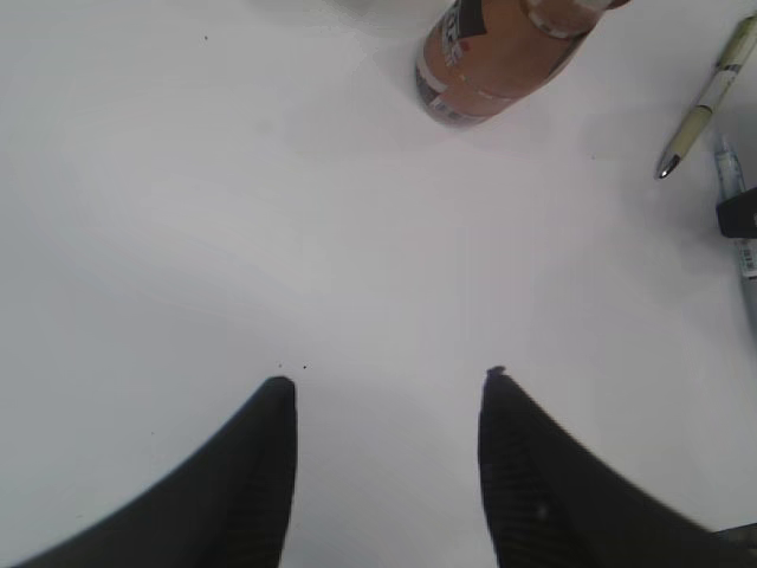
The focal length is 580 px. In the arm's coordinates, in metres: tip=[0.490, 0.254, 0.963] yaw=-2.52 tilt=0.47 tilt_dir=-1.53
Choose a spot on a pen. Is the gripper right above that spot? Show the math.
Pen: at (739, 47)
Where the gripper would land: (286, 333)
Gap right in the picture ≈ 0.288 m
Gap up in the picture ≈ 0.180 m
Picture right, in the arm's axes = (cos(yaw), sin(yaw)) = (cos(-2.52), sin(-2.52)) = (-0.813, -0.582)
Picture up, in the arm's axes = (-sin(yaw), cos(yaw)) = (0.582, -0.813)
Move = gap right · picture right + gap up · picture up = 0.288 · (-0.813, -0.582) + 0.180 · (0.582, -0.813) = (-0.129, -0.314) m
Goal = tip + move = (0.490, 0.254) + (-0.129, -0.314) = (0.361, -0.060) m
Length of the move = √((-0.129)² + (-0.314)²) = 0.339 m
Lined up (within 0.02 m)? 0.339 ≥ 0.02, so no
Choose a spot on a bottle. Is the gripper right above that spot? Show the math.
Bottle: at (490, 52)
Where the gripper would land: (286, 333)
Gap right in the picture ≈ 0.075 m
Gap up in the picture ≈ 0.126 m
Picture right, in the arm's axes = (cos(yaw), sin(yaw)) = (cos(-2.52), sin(-2.52)) = (-0.813, -0.582)
Picture up, in the arm's axes = (-sin(yaw), cos(yaw)) = (0.582, -0.813)
Move = gap right · picture right + gap up · picture up = 0.075 · (-0.813, -0.582) + 0.126 · (0.582, -0.813) = (0.012, -0.146) m
Goal = tip + move = (0.490, 0.254) + (0.012, -0.146) = (0.502, 0.108) m
Length of the move = √(0.012² + (-0.146)²) = 0.146 m
Lined up (within 0.02 m)? 0.146 ≥ 0.02, so no
